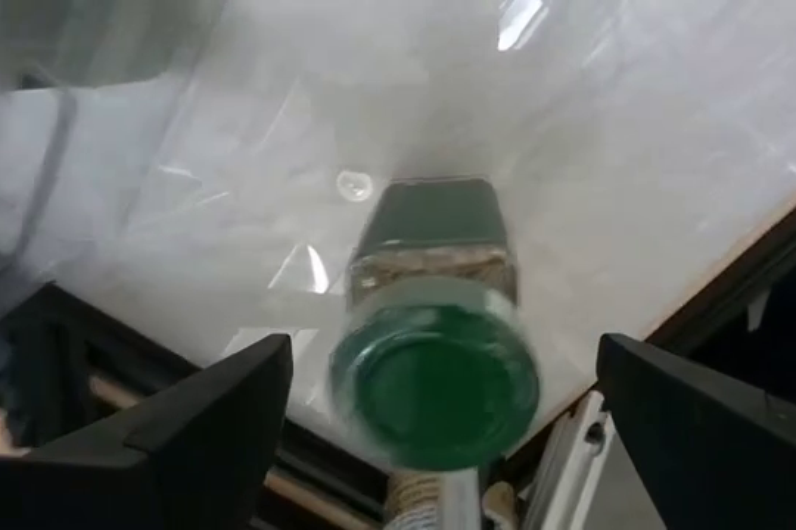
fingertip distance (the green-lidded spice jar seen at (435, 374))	1.4 centimeters.
